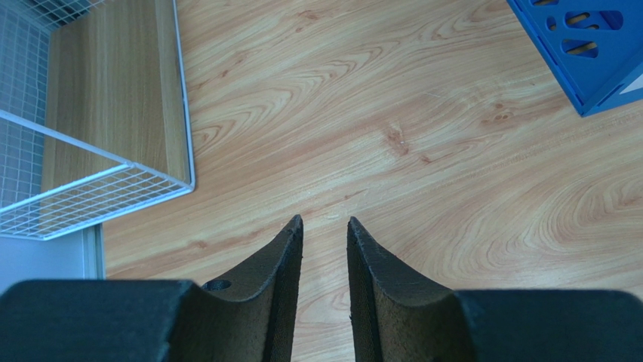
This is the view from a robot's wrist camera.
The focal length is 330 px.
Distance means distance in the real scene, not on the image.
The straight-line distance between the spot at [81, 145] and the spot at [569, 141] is 14.3 in.
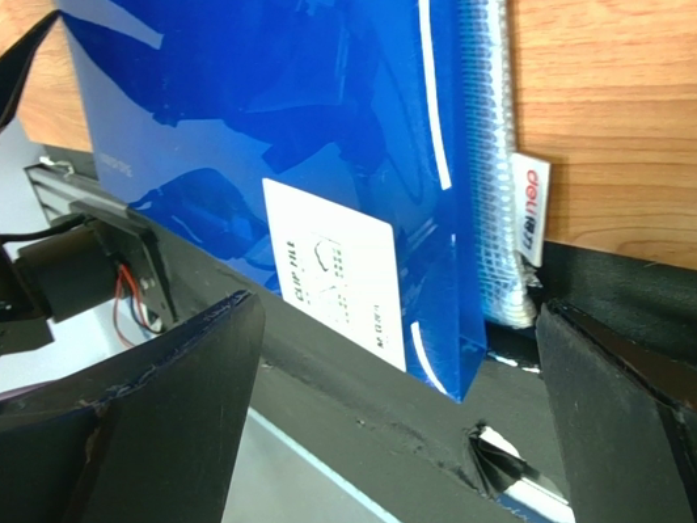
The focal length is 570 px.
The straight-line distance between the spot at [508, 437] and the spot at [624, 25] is 5.0 in.
